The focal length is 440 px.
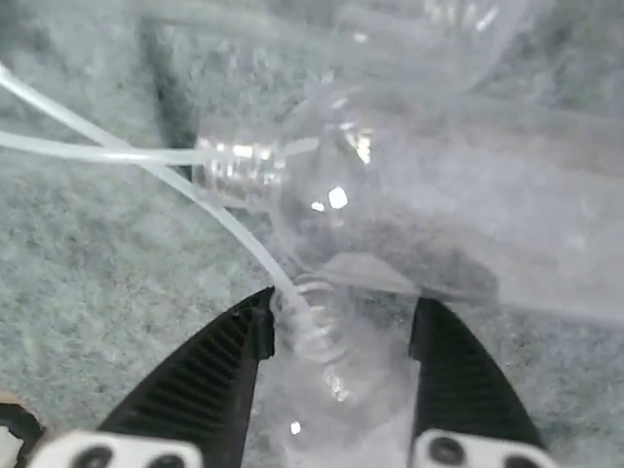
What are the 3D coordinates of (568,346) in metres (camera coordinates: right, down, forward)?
(0.077, 0.035, 0.137)

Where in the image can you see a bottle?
[322,341]

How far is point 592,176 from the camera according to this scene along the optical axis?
112mm

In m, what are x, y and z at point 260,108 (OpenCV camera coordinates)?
(-0.015, -0.031, 0.108)

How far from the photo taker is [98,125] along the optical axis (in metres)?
0.109

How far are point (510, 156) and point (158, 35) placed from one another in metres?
0.089

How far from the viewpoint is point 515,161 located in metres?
0.111

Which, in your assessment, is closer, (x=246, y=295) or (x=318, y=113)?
(x=318, y=113)

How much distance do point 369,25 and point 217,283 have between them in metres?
0.080

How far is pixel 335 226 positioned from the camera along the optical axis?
11.9cm

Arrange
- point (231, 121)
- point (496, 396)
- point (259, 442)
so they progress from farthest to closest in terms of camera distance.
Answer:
point (259, 442) > point (231, 121) > point (496, 396)

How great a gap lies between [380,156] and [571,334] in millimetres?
83

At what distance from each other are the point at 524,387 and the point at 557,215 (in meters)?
0.062

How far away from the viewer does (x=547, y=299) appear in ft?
0.425

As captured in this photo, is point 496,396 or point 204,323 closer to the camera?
point 496,396

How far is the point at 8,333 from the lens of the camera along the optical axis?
0.473ft

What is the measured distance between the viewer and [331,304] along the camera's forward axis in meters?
0.130

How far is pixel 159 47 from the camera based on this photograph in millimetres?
102
